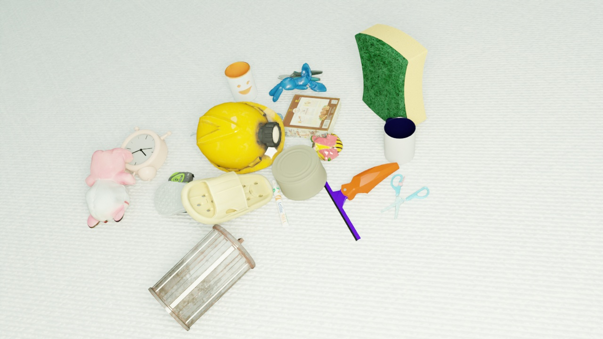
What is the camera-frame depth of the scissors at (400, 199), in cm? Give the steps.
Edge pixels: (401, 174), (382, 212)
Physical size across the view ~ 10.3 cm
Apparent size = sqrt((401 - 382)**2 + (212 - 174)**2) = 42 px
Focal length ~ 430 px
Distance = focal length * physical size / apparent size = 430 * 10.3 / 42 = 105.5 cm
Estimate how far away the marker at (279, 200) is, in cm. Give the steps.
Edge pixels: (274, 179), (284, 227)
Physical size across the view ~ 12.5 cm
Apparent size = sqrt((284 - 274)**2 + (227 - 179)**2) = 49 px
Distance = focal length * physical size / apparent size = 430 * 12.5 / 49 = 109.7 cm
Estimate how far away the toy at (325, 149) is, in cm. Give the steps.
Edge pixels: (312, 146), (343, 146)
Physical size across the view ~ 8.3 cm
Apparent size = 343 - 312 = 31 px
Distance = focal length * physical size / apparent size = 430 * 8.3 / 31 = 115.1 cm
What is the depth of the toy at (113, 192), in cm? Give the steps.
Edge pixels: (112, 149), (116, 222)
Physical size across the view ~ 19.7 cm
Apparent size = sqrt((116 - 112)**2 + (222 - 149)**2) = 73 px
Distance = focal length * physical size / apparent size = 430 * 19.7 / 73 = 116.0 cm
